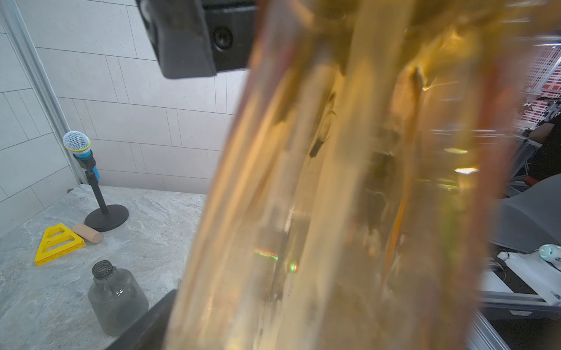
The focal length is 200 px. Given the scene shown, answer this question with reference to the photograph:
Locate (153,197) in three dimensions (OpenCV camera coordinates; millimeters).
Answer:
(-440, 46, 726)

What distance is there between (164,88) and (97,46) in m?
0.197

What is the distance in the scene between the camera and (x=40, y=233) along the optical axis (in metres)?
0.549

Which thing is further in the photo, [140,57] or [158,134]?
[158,134]

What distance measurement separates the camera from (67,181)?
27.97 inches

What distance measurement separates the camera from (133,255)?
1.716ft

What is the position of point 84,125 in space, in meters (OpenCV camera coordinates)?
(-0.652, -0.190, 0.681)

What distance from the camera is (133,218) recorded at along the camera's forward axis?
0.632 m

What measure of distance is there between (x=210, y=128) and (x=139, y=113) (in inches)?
9.31

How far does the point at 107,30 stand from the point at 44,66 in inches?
9.49

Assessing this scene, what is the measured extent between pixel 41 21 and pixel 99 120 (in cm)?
26.1

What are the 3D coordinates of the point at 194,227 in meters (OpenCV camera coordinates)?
(-0.247, 0.130, 0.627)

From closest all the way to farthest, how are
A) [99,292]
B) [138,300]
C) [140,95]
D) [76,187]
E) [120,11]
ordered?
[99,292], [138,300], [120,11], [140,95], [76,187]

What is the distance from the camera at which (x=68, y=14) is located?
538 mm

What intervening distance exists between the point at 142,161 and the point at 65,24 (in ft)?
1.319

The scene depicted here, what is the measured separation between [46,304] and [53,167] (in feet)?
1.535

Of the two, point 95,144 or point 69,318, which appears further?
point 95,144

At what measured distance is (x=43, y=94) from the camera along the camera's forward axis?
0.610 meters

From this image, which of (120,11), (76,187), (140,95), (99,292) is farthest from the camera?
(76,187)

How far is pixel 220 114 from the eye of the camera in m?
0.663

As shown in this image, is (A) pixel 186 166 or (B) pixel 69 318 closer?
(B) pixel 69 318

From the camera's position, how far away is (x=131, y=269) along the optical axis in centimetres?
49.0

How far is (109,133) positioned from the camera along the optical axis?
69.2 cm
